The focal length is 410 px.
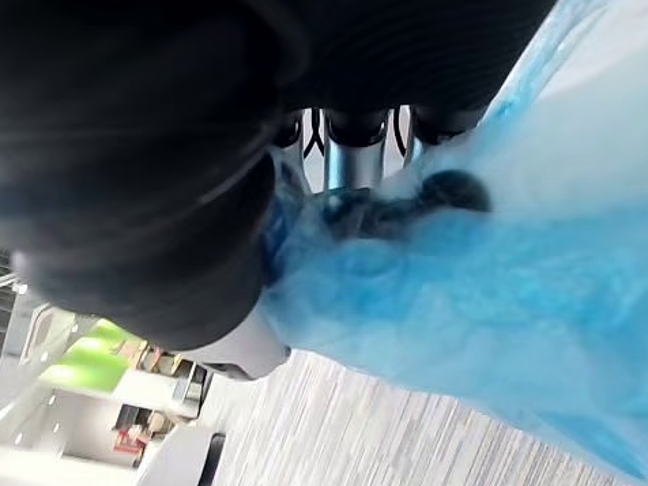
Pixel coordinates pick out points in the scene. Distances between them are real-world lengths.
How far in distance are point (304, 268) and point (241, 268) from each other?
2.3 cm

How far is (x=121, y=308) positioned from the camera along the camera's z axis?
81 millimetres

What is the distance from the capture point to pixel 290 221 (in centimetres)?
10.3

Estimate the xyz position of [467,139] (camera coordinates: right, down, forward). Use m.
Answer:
(0.030, -0.022, 0.087)

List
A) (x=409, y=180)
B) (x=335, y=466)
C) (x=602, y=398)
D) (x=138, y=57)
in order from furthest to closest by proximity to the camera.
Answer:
(x=335, y=466) → (x=409, y=180) → (x=602, y=398) → (x=138, y=57)

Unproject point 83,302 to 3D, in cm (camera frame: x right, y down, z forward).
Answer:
(-4.2, 1.1, 7.2)

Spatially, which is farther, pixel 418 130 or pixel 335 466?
pixel 335 466

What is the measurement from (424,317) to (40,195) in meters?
0.065

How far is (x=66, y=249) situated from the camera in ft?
0.222

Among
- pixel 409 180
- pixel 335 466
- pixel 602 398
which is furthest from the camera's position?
pixel 335 466

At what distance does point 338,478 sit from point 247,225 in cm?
160.9

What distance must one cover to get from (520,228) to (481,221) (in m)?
0.014

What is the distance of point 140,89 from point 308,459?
194.5 centimetres

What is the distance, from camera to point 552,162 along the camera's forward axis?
85 mm

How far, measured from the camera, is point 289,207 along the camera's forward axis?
0.324ft

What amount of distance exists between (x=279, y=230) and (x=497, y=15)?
0.070m

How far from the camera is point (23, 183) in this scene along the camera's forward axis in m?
0.059

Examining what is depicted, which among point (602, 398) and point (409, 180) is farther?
point (409, 180)

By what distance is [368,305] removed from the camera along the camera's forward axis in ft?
0.363

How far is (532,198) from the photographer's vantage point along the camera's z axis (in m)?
0.078

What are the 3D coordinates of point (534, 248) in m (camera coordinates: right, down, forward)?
(0.037, 0.001, 0.072)

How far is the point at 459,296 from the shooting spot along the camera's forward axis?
7.0 centimetres

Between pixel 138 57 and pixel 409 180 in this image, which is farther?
pixel 409 180
